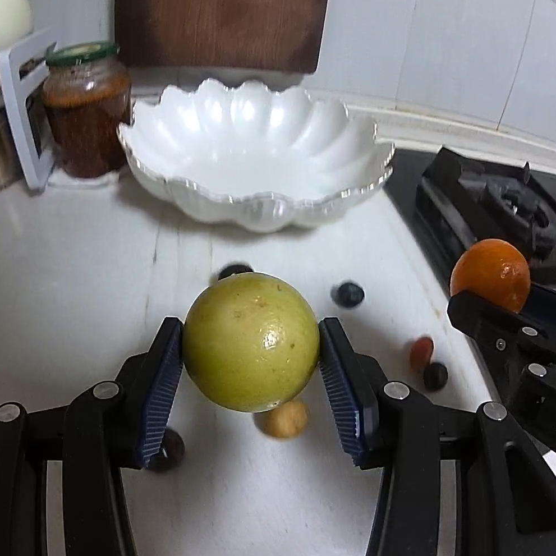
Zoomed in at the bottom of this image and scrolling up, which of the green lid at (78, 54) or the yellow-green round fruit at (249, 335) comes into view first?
The yellow-green round fruit

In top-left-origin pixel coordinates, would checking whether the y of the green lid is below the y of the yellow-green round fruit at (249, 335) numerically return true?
Yes

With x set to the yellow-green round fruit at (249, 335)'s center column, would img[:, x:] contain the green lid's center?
No

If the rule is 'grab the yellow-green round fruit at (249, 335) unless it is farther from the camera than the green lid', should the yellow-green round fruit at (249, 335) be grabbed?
Yes

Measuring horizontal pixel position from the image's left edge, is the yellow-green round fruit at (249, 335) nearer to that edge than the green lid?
No

